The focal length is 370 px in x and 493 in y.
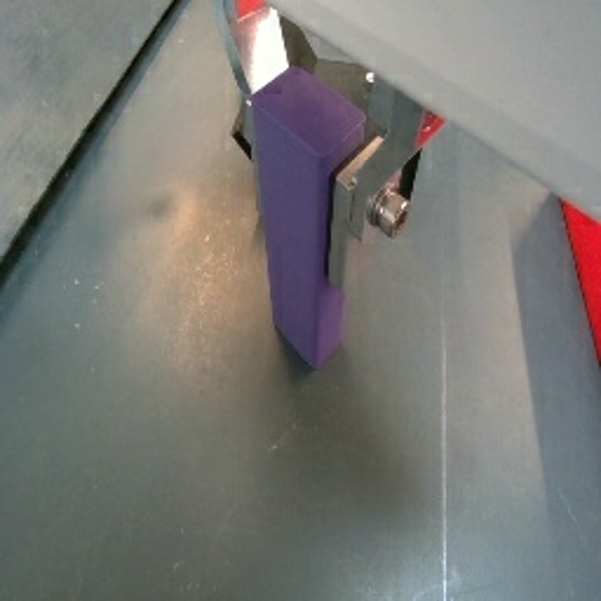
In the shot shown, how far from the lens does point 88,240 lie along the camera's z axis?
0.226 m

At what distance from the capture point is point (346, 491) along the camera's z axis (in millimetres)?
159

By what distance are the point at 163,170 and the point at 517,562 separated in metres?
0.256

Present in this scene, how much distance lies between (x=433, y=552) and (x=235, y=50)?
16.3 cm

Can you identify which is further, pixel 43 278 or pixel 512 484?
pixel 43 278

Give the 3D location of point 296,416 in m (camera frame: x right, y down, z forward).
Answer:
(0.002, 0.041, 0.174)

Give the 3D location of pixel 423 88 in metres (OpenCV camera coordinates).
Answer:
(0.024, -0.030, 0.068)

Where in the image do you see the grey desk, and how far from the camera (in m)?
[165, 447], 0.169 m

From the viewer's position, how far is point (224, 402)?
7.01 inches

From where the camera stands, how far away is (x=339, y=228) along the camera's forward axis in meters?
0.133

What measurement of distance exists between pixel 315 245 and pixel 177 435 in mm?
94

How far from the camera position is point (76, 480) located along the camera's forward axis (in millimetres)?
164

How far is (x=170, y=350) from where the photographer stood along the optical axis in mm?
191

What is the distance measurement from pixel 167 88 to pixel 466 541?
12.02 inches

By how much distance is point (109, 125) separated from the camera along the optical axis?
0.276 m

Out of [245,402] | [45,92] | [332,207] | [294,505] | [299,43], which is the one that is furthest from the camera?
[299,43]

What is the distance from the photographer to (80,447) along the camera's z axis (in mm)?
170

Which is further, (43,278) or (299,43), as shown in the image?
(299,43)
